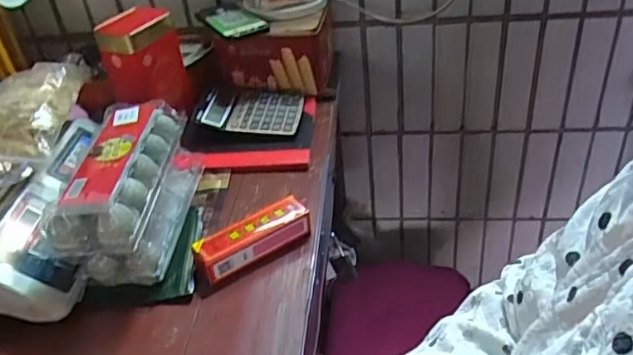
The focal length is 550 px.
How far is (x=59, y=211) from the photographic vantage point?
516 millimetres

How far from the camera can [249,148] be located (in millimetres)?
713

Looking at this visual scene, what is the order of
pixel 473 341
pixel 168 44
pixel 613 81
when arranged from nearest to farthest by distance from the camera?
pixel 473 341 → pixel 168 44 → pixel 613 81

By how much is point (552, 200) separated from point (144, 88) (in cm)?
76.0

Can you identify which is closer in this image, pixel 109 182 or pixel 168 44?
pixel 109 182

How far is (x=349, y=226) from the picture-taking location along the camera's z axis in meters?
1.01

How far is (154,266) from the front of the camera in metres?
0.57

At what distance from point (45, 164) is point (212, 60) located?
0.26 m

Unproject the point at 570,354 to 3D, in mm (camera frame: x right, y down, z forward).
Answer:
(97, 68, 212)

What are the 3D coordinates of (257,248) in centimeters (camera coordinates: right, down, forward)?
(-6.4, 7.6, 59.1)

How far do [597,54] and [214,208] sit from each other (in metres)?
0.67

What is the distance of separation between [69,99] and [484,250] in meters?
0.80

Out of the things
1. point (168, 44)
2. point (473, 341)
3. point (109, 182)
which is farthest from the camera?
point (168, 44)

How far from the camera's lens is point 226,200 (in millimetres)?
684

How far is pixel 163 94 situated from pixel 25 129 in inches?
7.15

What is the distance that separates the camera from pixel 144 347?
53.6cm

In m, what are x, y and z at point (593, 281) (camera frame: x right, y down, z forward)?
(0.114, 0.043, 0.228)

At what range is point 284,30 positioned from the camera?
2.264ft

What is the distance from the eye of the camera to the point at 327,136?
72.3 centimetres

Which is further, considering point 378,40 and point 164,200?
point 378,40

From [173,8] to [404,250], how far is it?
24.41 inches

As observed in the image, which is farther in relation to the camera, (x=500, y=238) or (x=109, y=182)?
(x=500, y=238)

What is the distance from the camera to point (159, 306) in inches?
22.47
